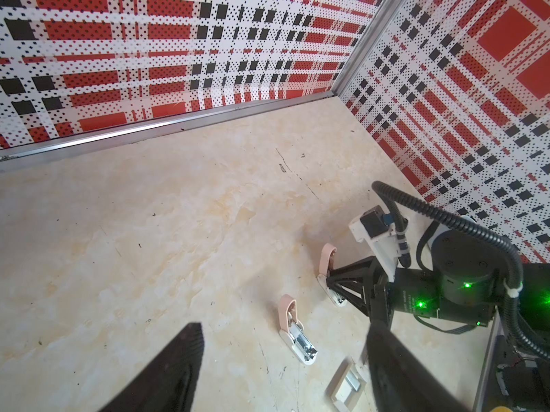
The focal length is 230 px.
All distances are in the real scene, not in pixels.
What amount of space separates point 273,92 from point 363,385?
63.6cm

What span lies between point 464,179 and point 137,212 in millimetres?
799

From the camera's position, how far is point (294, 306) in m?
0.336

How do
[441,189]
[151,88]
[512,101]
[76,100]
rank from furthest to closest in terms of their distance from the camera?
[441,189], [512,101], [151,88], [76,100]

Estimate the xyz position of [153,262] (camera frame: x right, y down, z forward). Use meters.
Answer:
(-0.170, 0.075, 0.335)

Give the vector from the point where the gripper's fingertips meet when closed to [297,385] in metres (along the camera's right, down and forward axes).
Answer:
(0.029, 0.187, 0.234)

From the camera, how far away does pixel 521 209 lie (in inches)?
22.47

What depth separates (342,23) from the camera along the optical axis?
0.582 meters

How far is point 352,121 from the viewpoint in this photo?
0.716m

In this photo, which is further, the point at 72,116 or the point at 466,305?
the point at 72,116

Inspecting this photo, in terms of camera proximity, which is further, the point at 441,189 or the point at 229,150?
the point at 441,189

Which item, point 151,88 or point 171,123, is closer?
point 151,88

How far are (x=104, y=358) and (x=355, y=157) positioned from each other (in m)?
0.620

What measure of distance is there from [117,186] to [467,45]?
795 mm

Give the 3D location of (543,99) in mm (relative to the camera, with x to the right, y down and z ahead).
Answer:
(583, -217, 476)

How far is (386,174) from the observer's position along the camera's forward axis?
65.2 cm

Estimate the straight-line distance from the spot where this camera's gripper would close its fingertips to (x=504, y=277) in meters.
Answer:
0.255

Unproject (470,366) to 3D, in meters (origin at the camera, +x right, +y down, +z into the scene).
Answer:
(0.394, 0.303, 0.455)

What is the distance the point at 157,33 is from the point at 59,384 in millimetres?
436

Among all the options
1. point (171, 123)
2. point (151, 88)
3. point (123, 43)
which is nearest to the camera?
point (123, 43)

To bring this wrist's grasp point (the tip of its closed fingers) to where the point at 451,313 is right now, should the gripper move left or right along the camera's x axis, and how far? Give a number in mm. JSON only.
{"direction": "right", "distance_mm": 210}

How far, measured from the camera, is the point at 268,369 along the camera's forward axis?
1.069 ft

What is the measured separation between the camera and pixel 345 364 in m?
0.368

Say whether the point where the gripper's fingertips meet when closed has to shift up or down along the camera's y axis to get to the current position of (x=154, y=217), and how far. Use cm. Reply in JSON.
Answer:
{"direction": "up", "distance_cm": 3.4}

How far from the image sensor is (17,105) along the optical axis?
1.078ft

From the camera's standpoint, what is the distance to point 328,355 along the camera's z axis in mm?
364

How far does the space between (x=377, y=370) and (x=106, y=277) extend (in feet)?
1.115
